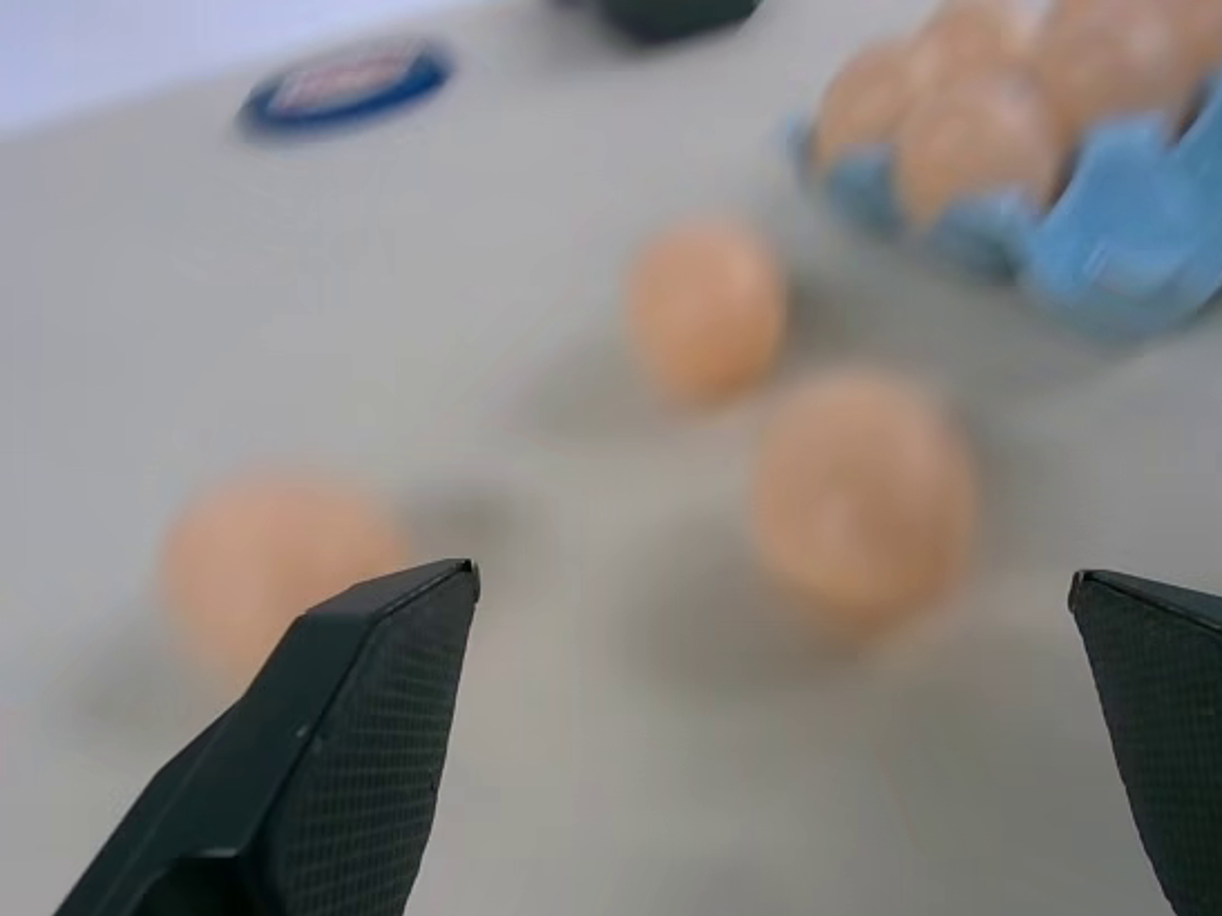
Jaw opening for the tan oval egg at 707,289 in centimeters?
3.9 centimetres
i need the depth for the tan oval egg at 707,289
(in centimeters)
20.5 centimetres
